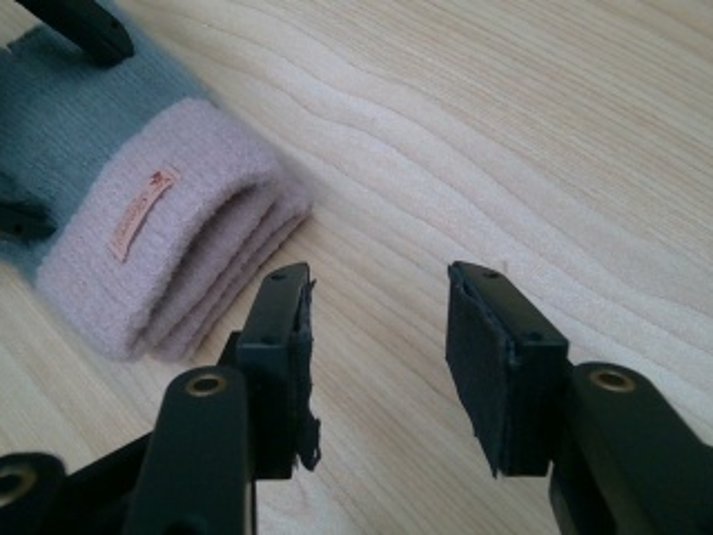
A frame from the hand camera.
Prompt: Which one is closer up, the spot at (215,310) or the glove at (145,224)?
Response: the glove at (145,224)

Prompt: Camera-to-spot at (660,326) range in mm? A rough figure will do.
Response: approx. 156 mm

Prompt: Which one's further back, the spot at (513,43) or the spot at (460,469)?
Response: the spot at (513,43)

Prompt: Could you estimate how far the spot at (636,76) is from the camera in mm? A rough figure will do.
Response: approx. 185 mm

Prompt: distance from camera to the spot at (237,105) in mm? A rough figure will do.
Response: approx. 196 mm

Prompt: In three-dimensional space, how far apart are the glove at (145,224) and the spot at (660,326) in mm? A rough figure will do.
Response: approx. 163 mm

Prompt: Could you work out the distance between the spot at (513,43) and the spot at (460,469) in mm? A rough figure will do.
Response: approx. 161 mm

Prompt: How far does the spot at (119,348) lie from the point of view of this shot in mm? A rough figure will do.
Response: approx. 139 mm

